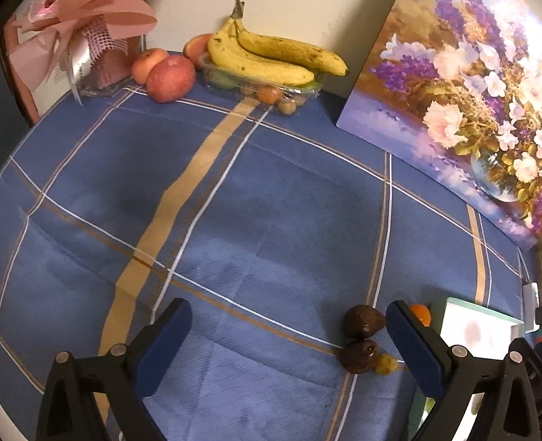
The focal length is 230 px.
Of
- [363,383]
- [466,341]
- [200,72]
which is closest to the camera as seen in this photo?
[363,383]

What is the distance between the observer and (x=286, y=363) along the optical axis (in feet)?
0.589

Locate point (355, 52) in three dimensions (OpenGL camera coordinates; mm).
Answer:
(134, 283, -298)

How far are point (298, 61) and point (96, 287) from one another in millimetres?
371

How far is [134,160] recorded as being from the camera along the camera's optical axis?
0.244 m

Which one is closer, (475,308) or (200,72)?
(475,308)

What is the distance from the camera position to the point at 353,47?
0.289m

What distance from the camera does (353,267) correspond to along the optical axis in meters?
0.231

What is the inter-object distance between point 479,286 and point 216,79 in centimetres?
51.3

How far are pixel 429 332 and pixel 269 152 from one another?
25.4cm

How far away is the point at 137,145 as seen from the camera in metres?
0.254

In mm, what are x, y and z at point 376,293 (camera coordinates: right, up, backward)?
(112, -78, -222)

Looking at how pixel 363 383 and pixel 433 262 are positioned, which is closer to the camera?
pixel 363 383

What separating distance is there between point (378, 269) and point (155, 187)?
26.1cm

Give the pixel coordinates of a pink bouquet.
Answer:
(78, 28)

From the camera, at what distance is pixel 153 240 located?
0.679ft

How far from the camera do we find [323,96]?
0.370 m

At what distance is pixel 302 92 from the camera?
28.3cm
